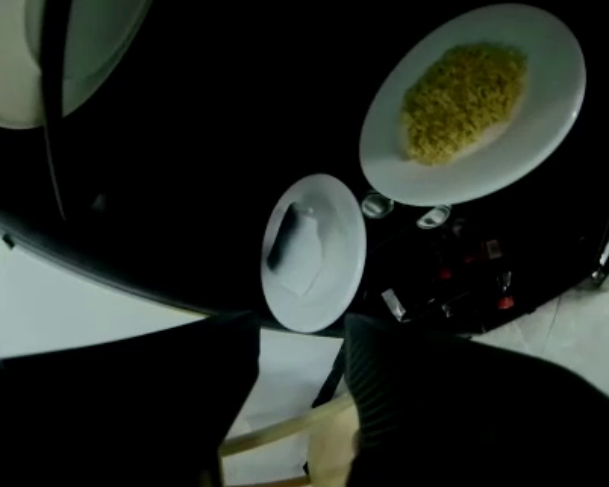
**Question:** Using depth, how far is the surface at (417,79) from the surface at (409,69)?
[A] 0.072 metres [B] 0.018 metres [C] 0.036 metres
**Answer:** B

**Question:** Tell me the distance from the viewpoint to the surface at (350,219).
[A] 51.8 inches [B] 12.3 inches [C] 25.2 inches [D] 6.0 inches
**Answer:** D

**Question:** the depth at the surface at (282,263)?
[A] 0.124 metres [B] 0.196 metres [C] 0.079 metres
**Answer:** B

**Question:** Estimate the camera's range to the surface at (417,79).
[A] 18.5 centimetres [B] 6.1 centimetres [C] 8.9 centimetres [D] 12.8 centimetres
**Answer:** D

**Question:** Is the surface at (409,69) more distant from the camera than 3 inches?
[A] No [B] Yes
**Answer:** B

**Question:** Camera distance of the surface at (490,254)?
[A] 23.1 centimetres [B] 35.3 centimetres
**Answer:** B

